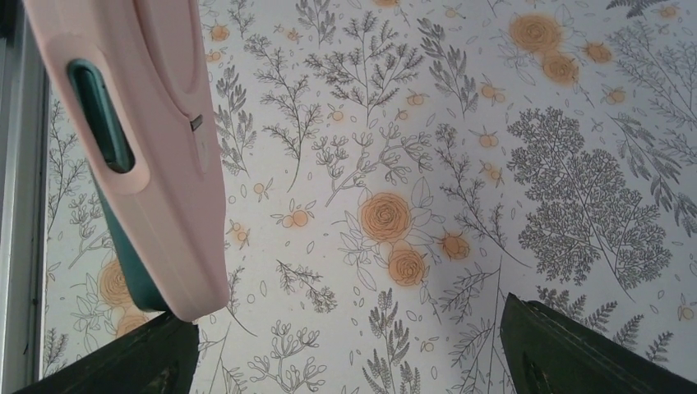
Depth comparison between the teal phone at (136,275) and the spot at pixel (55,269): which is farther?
The spot at pixel (55,269)
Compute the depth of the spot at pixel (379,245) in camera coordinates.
~265 mm
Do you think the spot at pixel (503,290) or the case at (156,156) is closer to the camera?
The case at (156,156)
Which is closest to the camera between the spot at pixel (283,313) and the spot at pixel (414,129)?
The spot at pixel (283,313)
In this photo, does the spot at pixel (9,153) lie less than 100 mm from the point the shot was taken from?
No
